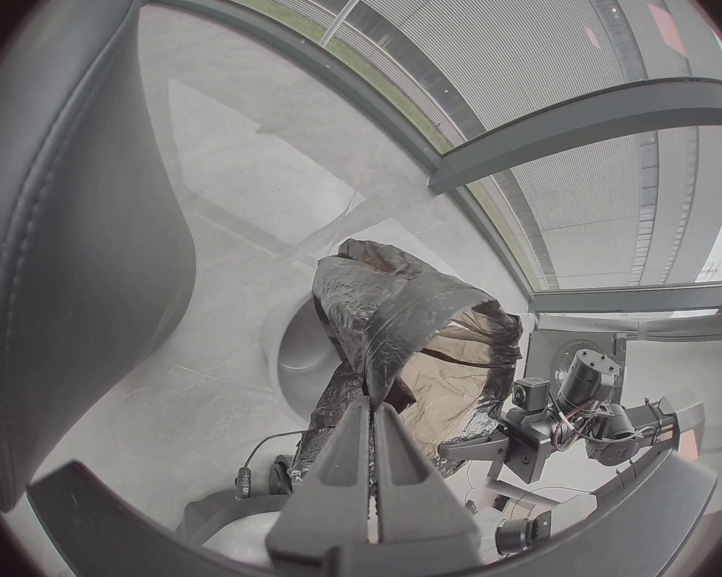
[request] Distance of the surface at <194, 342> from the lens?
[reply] Estimated at 37.0 cm.
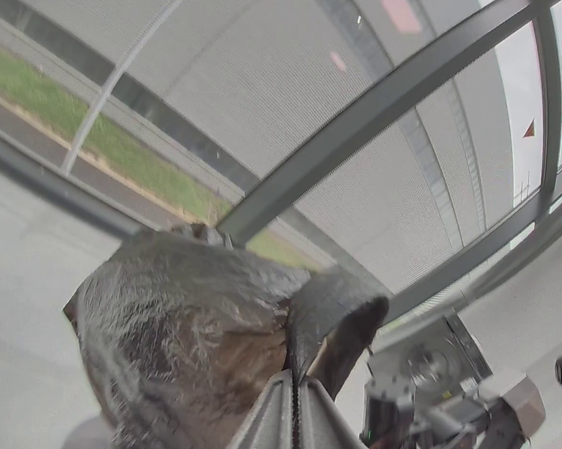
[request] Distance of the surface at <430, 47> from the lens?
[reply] Estimated at 67.3 cm.
